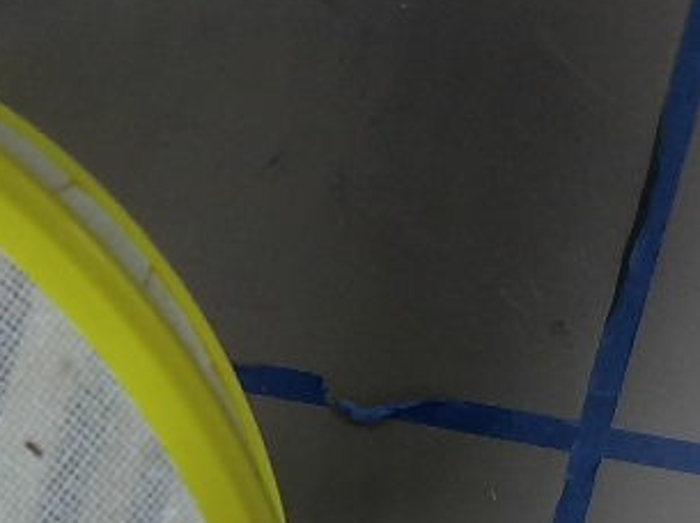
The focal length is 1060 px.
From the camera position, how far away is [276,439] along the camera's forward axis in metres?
0.328

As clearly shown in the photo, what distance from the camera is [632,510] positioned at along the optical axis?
1.127 feet

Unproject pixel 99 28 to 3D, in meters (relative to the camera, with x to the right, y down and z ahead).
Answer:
(-0.072, -0.067, 0.305)

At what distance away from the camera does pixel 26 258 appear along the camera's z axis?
0.369 ft

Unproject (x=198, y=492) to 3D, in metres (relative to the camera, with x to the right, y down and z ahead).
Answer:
(-0.017, 0.027, 0.120)

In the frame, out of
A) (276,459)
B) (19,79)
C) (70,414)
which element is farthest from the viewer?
(276,459)

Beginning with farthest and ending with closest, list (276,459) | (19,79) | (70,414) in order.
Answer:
1. (276,459)
2. (19,79)
3. (70,414)

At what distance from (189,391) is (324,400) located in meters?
0.211

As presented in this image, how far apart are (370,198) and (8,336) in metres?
0.185

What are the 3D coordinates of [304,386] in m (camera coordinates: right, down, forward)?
(-0.014, 0.039, 0.327)

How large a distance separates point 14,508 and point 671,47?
0.243m

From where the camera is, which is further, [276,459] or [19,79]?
[276,459]

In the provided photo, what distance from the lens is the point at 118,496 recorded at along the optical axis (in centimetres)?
15.0

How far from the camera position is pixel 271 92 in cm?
31.3

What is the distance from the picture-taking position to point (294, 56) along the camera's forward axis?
1.023ft

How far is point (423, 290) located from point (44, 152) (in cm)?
20.1

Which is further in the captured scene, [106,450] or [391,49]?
[391,49]

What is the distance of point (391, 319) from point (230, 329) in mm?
49

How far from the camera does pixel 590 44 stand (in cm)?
32.0

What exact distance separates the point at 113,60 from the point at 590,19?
5.40 inches

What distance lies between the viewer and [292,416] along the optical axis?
0.328 metres

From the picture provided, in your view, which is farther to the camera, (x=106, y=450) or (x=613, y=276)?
(x=613, y=276)

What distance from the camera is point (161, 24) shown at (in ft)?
1.006
